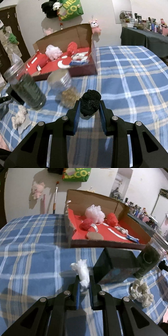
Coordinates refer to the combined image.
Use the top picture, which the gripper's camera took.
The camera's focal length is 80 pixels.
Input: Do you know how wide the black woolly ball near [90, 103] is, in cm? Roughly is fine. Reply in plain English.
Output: For the black woolly ball near [90, 103], the width is 3 cm.
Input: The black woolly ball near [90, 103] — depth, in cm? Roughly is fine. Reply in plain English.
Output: The black woolly ball near [90, 103] lies at roughly 11 cm from the camera.
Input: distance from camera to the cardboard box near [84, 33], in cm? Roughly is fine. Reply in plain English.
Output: Relative to the camera, the cardboard box near [84, 33] sits at a depth of 36 cm.
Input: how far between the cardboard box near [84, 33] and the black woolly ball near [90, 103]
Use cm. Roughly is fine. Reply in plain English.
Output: Taking depth into account, the cardboard box near [84, 33] and the black woolly ball near [90, 103] are 38 cm apart.
